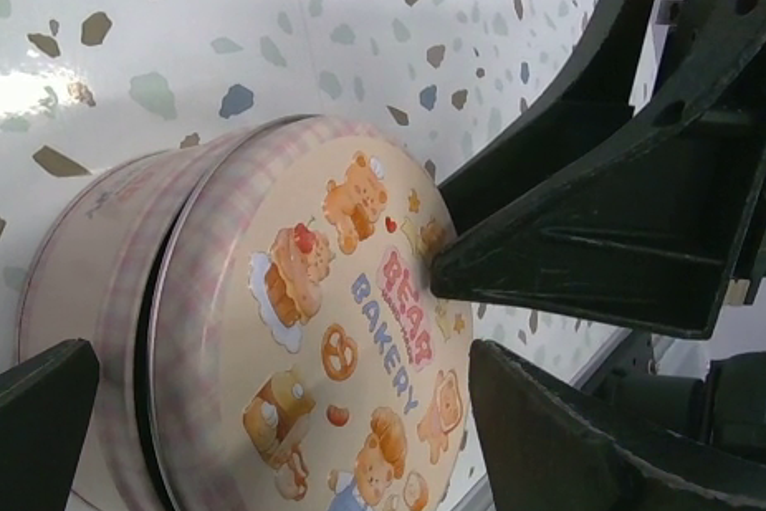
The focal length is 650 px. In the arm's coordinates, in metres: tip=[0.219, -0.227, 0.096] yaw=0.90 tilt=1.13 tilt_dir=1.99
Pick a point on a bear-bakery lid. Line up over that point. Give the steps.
Bear-bakery lid: pixel (310, 410)
Where the gripper would land: (271, 352)
Error right in the image: about 0.013 m
Error up in the image: about -0.015 m
Image right, in the arm's axes = (cos(yaw), sin(yaw)) = (cos(0.90), sin(0.90)) = (0.622, 0.783)
Image up, in the arm's axes = (-sin(yaw), cos(yaw)) = (-0.783, 0.622)
Move = error right * image right + error up * image up = 0.013 * (0.622, 0.783) + (-0.015) * (-0.783, 0.622) = (0.020, 0.001) m
New position = tip + move = (0.219, -0.227) + (0.020, 0.001) = (0.239, -0.226) m
Length of the move = sqrt(0.020^2 + 0.001^2) = 0.02002 m
Lined up before the move (within 0.02 m)? 0.02002 >= 0.02, so no
